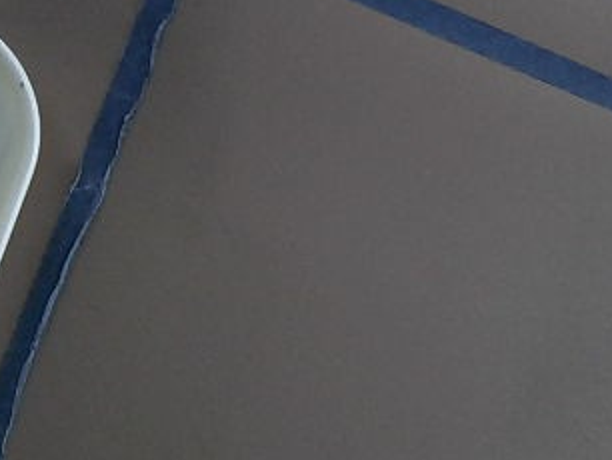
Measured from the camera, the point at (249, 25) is 271 millimetres away.
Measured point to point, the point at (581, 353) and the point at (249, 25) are 145 millimetres apart.
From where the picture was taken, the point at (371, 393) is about 281 millimetres away.
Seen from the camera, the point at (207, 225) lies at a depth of 270 millimetres.
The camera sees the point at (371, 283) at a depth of 280 millimetres.
